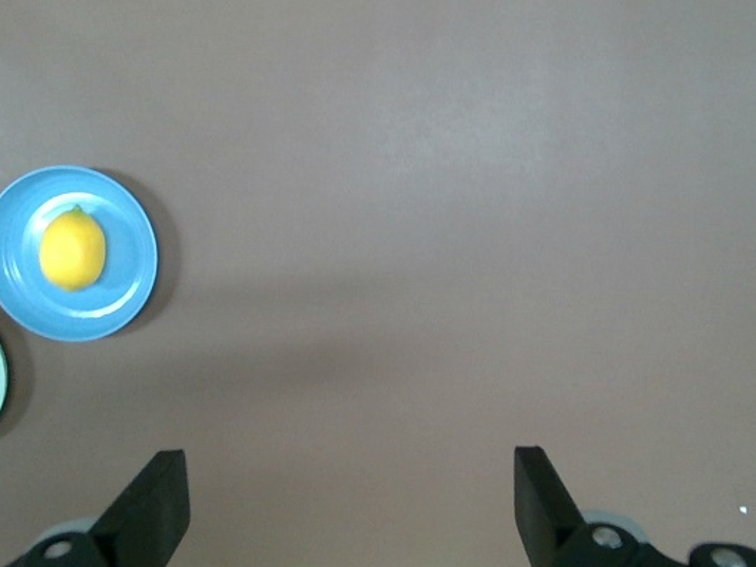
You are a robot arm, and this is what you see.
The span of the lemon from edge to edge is 74 mm.
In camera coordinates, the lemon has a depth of 581 mm.
